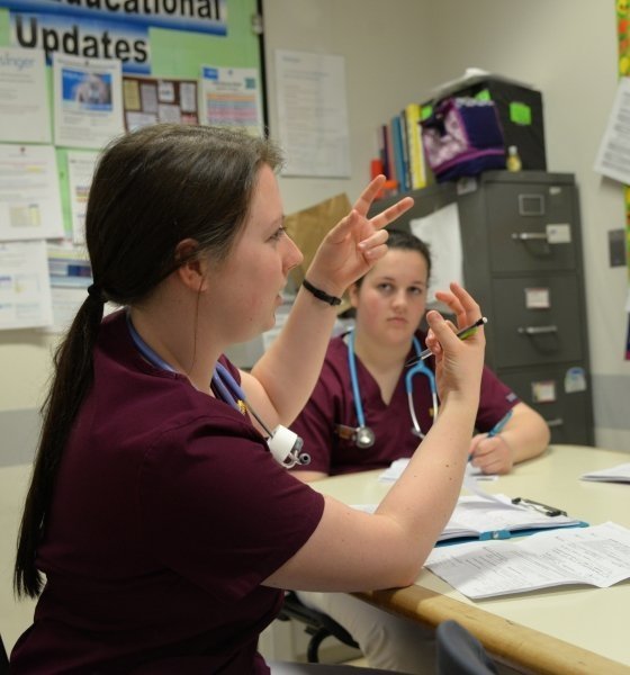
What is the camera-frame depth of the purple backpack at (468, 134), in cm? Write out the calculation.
Edge pixels: (422, 139), (504, 140)
Physical size parallel to the image plane ≈ 28.7 cm
Size in pixels = √((504 − 422)² + (140 − 139)²) = 82 px
Focal length ≈ 740 px
Depth = focal length × physical size ÷ size in pixels = 740 × 28.7 ÷ 82 = 259.0 cm
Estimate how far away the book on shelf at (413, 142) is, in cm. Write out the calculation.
Edge pixels: (412, 103), (419, 188)
Physical size parallel to the image plane ≈ 34.2 cm
Size in pixels = √((419 − 412)² + (188 − 103)²) = 85 px
Depth = focal length × physical size ÷ size in pixels = 740 × 34.2 ÷ 85 = 297.7 cm
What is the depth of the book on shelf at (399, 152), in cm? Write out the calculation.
Edge pixels: (396, 115), (403, 191)
Physical size parallel to the image plane ≈ 31.9 cm
Size in pixels = √((403 − 396)² + (191 − 115)²) = 76 px
Depth = focal length × physical size ÷ size in pixels = 740 × 31.9 ÷ 76 = 310.6 cm
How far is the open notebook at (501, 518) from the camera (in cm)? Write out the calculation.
Edge pixels: (441, 533), (585, 523)
Physical size parallel to the image plane ≈ 23.2 cm
Size in pixels = √((585 − 441)² + (533 − 523)²) = 144 px
Depth = focal length × physical size ÷ size in pixels = 740 × 23.2 ÷ 144 = 119.2 cm
